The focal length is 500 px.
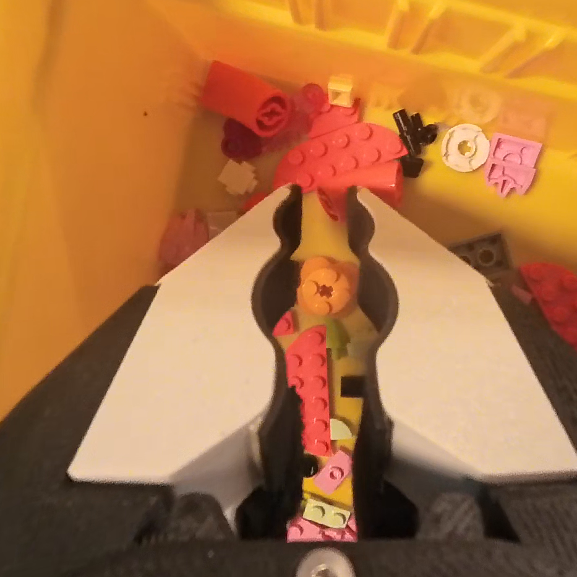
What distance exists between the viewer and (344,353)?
0.179 meters

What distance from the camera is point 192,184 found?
0.175 m

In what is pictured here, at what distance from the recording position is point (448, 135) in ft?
0.518

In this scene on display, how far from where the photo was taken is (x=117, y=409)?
76 millimetres

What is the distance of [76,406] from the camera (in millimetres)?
77

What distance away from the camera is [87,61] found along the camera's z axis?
0.109 m

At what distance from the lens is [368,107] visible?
163 mm

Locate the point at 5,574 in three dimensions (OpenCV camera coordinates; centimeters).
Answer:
(-3.0, 3.0, 6.0)

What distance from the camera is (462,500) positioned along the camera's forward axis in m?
0.062

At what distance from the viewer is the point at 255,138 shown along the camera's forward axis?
0.545ft

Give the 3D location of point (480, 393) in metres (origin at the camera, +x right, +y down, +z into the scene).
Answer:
(0.029, 0.015, 0.074)
